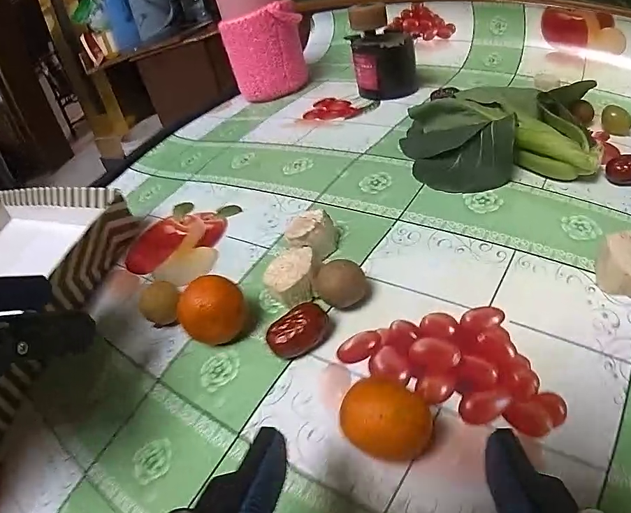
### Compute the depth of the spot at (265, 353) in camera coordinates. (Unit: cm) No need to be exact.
19

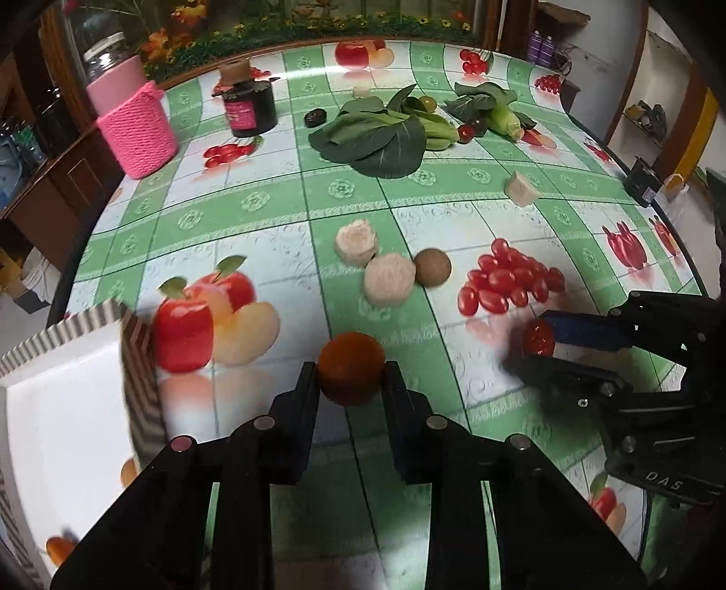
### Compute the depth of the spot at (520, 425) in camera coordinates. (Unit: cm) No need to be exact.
12

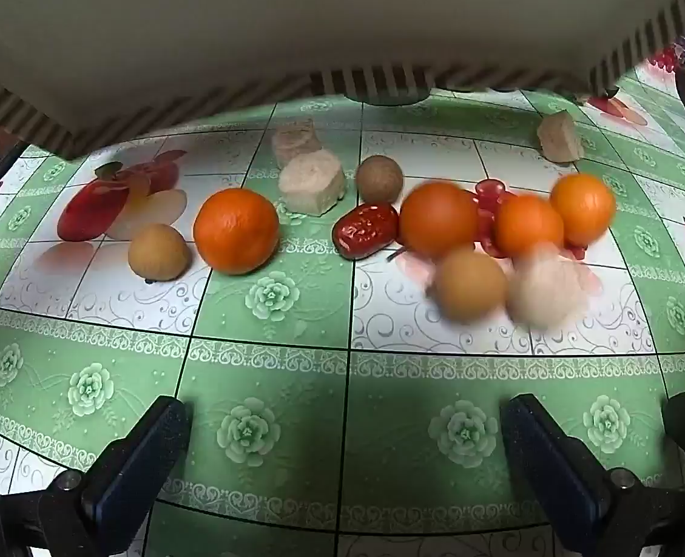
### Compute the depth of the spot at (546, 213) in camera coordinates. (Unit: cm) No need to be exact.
13

